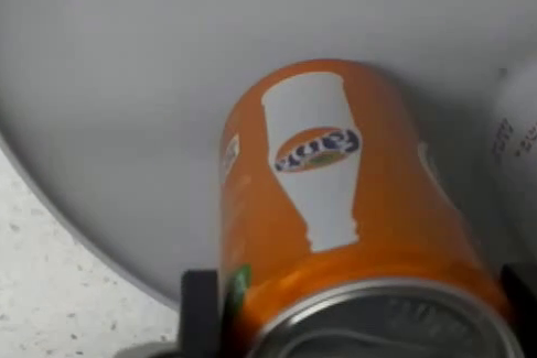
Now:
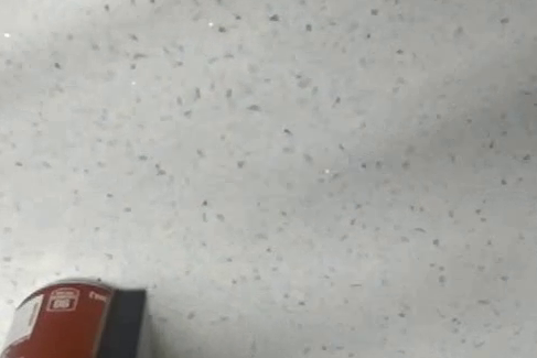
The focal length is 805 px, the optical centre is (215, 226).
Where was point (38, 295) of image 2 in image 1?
out of view
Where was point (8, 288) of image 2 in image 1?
out of view
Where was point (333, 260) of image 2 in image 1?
out of view
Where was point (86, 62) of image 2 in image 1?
out of view
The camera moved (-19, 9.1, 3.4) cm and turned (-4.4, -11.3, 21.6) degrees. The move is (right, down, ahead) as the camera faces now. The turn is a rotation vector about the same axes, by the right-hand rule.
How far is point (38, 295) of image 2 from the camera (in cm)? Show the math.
Match in image 1: out of view, so can't triangulate
Estimated depth: about 31.8 cm
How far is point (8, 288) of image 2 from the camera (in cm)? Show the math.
Match in image 1: out of view, so can't triangulate
Estimated depth: about 32.9 cm
